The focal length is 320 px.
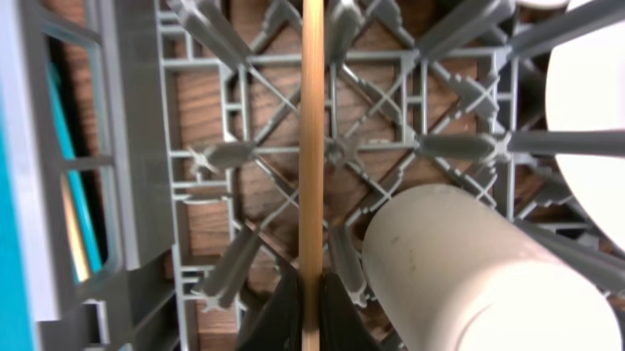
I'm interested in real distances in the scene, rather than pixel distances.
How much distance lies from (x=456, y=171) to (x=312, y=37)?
5.09 inches

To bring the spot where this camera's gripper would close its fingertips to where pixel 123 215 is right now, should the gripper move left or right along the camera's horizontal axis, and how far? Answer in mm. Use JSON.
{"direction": "left", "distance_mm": 86}

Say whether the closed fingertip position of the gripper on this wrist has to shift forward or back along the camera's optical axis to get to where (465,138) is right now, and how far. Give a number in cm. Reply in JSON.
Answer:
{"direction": "forward", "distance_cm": 3.2}

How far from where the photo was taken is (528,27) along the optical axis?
0.559ft

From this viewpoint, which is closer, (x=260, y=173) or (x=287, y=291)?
(x=287, y=291)

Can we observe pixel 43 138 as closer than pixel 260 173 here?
Yes

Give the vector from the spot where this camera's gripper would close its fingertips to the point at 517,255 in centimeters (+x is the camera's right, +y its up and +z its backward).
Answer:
(6.4, 1.0, -0.1)

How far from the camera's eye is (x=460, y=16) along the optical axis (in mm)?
123

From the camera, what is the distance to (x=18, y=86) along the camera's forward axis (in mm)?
98

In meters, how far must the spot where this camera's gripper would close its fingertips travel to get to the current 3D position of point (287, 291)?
0.018

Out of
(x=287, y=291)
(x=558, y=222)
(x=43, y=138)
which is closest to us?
(x=287, y=291)

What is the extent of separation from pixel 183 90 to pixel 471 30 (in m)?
0.159

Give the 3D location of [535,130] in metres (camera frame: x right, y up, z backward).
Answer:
(0.133, 0.026, -0.186)

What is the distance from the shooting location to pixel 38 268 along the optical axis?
0.106 meters

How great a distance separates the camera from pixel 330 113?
0.618ft

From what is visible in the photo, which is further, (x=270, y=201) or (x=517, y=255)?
(x=270, y=201)

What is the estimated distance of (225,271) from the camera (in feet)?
0.430

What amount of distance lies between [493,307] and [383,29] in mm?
158

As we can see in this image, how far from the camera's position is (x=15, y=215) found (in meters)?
0.205

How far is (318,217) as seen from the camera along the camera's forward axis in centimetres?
8.9

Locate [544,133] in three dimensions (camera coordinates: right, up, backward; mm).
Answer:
(115, 20, -153)

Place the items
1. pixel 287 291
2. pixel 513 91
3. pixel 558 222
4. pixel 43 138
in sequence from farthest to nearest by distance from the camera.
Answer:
pixel 558 222
pixel 513 91
pixel 43 138
pixel 287 291

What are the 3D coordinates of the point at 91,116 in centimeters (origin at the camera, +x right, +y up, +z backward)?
(-13.8, 3.6, -19.8)

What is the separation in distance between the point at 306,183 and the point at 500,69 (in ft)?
0.510

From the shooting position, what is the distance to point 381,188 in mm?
172

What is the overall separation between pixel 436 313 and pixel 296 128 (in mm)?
131

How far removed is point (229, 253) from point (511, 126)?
0.171 metres
